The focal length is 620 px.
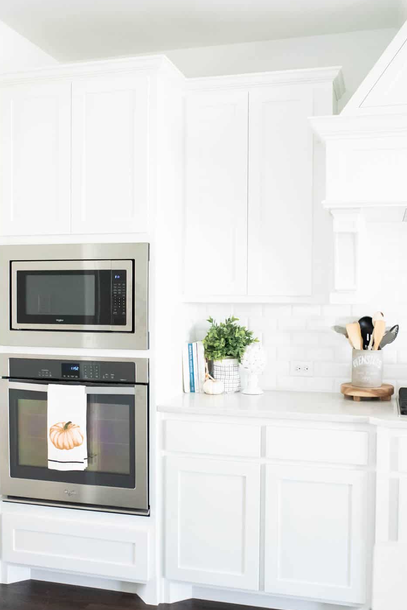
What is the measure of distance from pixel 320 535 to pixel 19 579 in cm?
151

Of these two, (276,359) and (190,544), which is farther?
(276,359)

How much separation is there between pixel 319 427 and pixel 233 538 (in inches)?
24.9

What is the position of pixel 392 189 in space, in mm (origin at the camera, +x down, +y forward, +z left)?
(-489, 2625, -800)

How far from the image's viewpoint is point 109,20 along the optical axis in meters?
3.06

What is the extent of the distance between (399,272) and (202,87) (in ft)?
4.43

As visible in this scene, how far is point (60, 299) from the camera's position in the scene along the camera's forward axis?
2879 mm

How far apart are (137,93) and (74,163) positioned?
1.39 feet

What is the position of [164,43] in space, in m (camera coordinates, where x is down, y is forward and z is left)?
(-1.41, 3.34, 0.21)

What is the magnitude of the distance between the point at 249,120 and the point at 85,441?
68.0 inches

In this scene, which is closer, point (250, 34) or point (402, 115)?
point (402, 115)

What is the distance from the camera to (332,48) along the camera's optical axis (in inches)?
127

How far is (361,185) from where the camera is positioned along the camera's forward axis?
2656 mm

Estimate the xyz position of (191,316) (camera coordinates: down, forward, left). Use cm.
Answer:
(6, 331, 7)

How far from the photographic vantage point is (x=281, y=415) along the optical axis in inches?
104

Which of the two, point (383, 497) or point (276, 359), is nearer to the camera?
point (383, 497)

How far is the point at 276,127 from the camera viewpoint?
9.90ft

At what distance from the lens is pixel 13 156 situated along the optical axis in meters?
2.94

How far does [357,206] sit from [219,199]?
28.9 inches

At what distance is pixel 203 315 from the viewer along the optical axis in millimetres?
3369

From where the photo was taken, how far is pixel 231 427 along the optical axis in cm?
270
